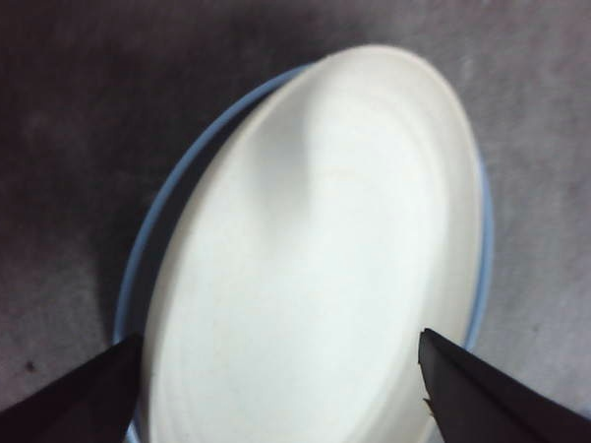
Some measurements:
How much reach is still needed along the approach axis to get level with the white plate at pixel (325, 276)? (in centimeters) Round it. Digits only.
7
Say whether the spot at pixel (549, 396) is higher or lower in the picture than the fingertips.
lower
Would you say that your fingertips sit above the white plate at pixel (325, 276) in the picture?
no
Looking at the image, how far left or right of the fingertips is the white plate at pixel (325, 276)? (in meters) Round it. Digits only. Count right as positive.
0.02
